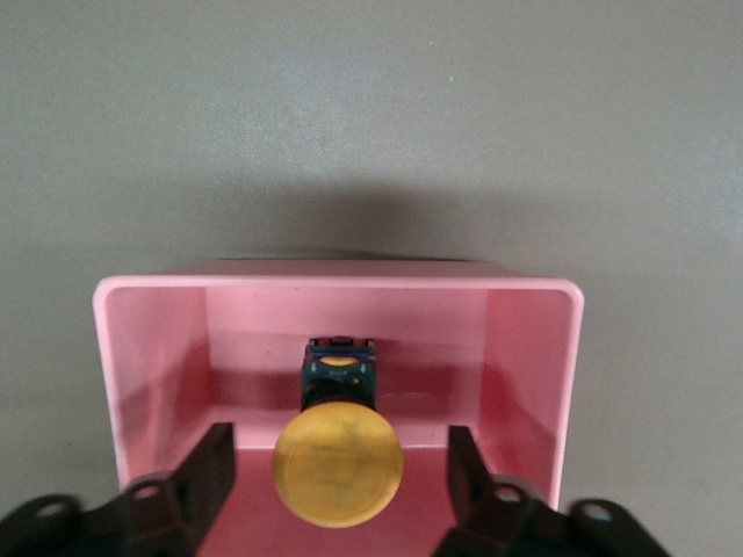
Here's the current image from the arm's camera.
Check the wrist cam and decide if the hand goes up or down to aim at the pink plastic tray near 529,347.
up
is the pink plastic tray near 529,347 more right than the gripper fingers
yes
Is the yellow-orange mushroom-cap button near 339,467 at a distance of less than 0.7 in from the tips of the gripper fingers?
no
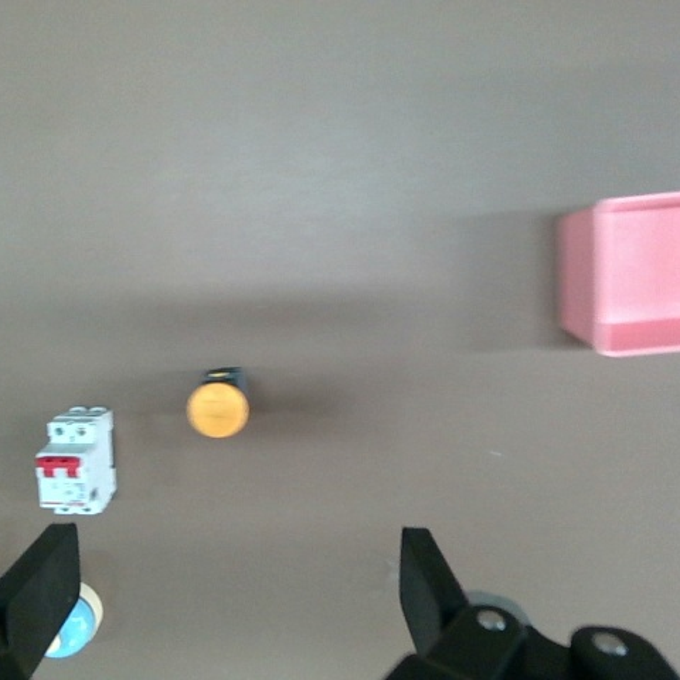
is the yellow button near 217,411 more right than the gripper fingers
no
